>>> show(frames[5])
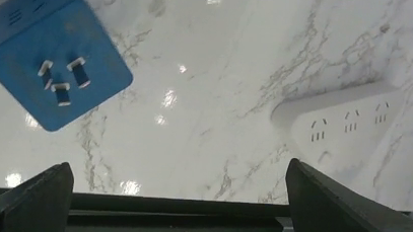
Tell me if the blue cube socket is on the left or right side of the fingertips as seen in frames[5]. Left.
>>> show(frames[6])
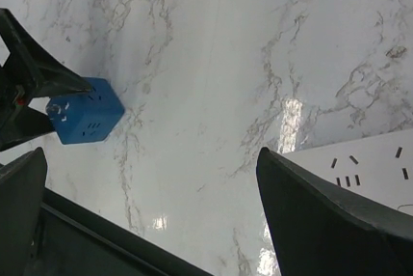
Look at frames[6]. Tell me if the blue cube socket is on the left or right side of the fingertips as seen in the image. Left.
